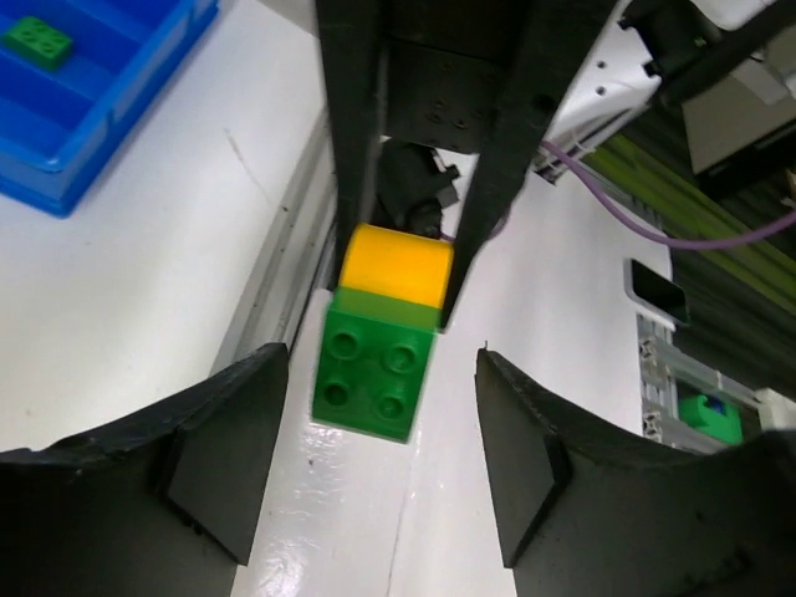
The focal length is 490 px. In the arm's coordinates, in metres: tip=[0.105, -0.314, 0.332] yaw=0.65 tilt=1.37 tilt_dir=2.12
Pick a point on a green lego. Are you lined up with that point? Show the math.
Green lego: at (377, 341)
Spot straight below the gripper: (378, 357)
Offset right in the image ~ -0.006 m
Offset up in the image ~ 0.001 m
Image right, in the arm's axes = (cos(yaw), sin(yaw)) = (cos(0.65), sin(0.65)) = (0.796, 0.605)
Image up, in the arm's axes = (-sin(yaw), cos(yaw)) = (-0.605, 0.796)
Move = offset right * image right + offset up * image up = -0.006 * (0.796, 0.605) + 0.001 * (-0.605, 0.796) = (-0.005, -0.003) m
Target = tip + move = (0.105, -0.314) + (-0.005, -0.003) = (0.100, -0.317) m
Distance to move = sqrt((-0.005)**2 + (-0.003)**2) = 0.006 m
Lined up (within 0.02 m)? 0.006 < 0.02, so yes
